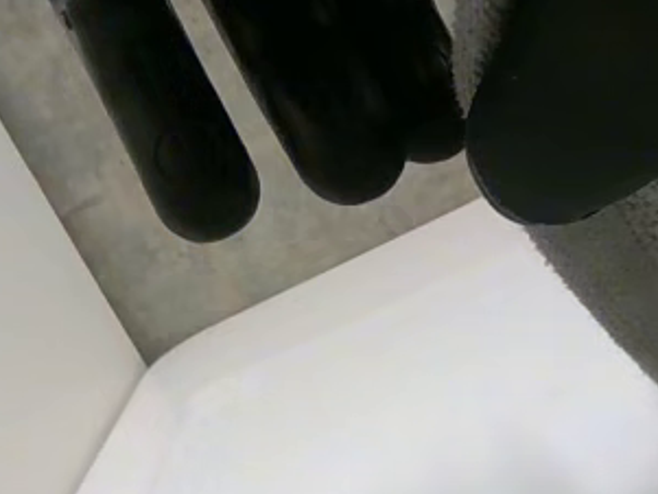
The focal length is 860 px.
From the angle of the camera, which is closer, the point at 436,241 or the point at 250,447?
the point at 250,447

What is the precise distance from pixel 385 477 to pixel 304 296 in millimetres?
336

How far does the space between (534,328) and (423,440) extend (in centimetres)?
8.5

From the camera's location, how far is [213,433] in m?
0.50

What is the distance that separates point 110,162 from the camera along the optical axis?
0.71 metres

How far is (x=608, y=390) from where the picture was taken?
320 millimetres

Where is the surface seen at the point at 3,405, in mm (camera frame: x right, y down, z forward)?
(-183, 90, 523)

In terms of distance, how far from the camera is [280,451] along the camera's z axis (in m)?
0.43

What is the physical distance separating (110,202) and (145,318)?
10.1cm

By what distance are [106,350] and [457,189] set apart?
0.30m

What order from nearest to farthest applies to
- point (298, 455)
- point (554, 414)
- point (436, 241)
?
1. point (554, 414)
2. point (298, 455)
3. point (436, 241)

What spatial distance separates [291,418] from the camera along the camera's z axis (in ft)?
1.51

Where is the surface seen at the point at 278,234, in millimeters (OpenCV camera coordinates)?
(-39, -10, 723)

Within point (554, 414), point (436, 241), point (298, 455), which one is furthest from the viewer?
point (436, 241)

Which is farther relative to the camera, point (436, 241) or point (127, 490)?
point (436, 241)

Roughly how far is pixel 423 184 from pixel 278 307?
15.4 cm

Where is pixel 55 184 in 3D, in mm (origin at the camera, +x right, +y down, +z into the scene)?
(-214, -50, 717)

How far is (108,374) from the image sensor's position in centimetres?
66.2

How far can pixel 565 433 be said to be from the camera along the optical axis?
12.17 inches

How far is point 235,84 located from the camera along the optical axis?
27.20 inches

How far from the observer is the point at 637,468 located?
0.27m

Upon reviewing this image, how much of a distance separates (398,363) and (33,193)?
0.37m
